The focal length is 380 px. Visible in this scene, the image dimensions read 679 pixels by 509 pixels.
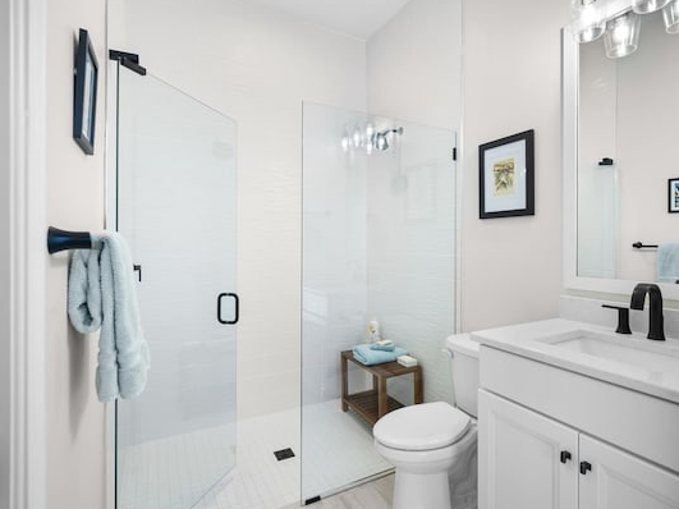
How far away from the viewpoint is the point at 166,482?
70.1 inches

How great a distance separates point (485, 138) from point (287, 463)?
2.12m

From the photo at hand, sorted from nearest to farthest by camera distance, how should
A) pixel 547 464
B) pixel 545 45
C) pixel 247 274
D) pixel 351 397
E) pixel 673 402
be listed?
pixel 673 402 < pixel 547 464 < pixel 545 45 < pixel 351 397 < pixel 247 274

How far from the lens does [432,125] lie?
7.77 ft

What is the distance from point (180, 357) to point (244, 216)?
1.06 metres

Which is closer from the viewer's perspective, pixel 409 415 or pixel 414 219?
pixel 409 415

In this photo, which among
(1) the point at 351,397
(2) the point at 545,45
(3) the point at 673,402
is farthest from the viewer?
(1) the point at 351,397

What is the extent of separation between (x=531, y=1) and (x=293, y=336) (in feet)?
7.78

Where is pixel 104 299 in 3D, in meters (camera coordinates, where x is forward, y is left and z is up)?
(0.91, 0.53, -0.10)

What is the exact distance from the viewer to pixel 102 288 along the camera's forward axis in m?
0.92

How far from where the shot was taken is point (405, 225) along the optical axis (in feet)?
7.58

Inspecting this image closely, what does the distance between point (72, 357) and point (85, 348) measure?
147mm

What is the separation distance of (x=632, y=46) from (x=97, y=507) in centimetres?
250

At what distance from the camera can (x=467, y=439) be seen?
163cm

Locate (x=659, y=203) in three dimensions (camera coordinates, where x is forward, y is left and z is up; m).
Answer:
(1.31, -1.16, 0.18)

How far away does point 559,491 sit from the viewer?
3.57 feet

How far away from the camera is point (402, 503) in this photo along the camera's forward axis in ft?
5.37

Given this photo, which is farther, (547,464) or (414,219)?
(414,219)

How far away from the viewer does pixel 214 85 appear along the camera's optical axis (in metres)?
2.55

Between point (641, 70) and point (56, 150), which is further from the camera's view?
point (641, 70)

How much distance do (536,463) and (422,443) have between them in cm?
49

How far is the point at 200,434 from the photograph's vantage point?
1938 mm

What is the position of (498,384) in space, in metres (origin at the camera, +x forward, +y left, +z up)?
(1.30, -0.55, -0.45)
